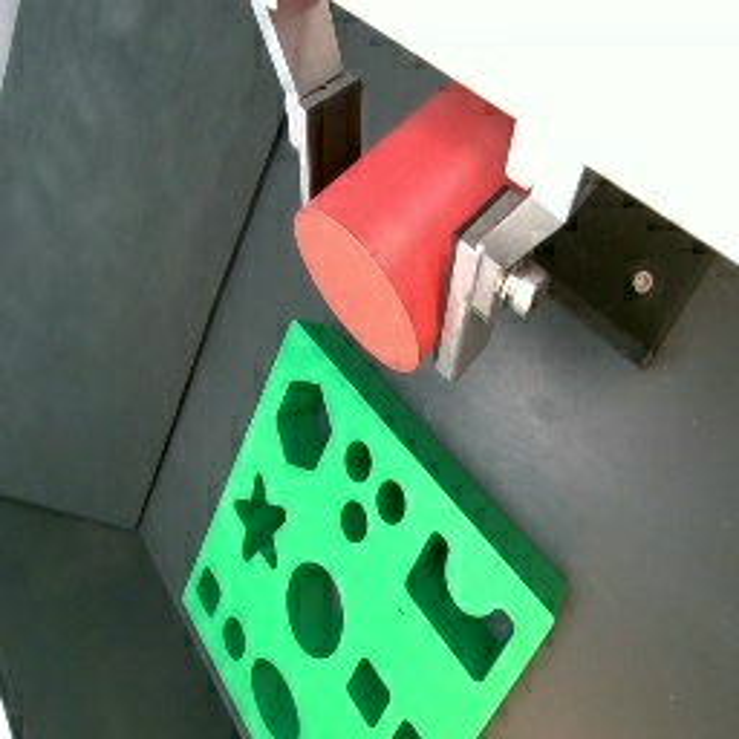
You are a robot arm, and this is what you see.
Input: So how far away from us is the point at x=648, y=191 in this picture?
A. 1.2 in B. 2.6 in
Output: B
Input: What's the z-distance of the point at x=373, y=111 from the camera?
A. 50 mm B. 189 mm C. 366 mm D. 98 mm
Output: C
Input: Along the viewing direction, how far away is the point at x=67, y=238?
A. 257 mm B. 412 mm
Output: B
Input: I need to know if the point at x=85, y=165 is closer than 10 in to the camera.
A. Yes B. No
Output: B
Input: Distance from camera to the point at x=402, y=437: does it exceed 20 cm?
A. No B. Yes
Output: B
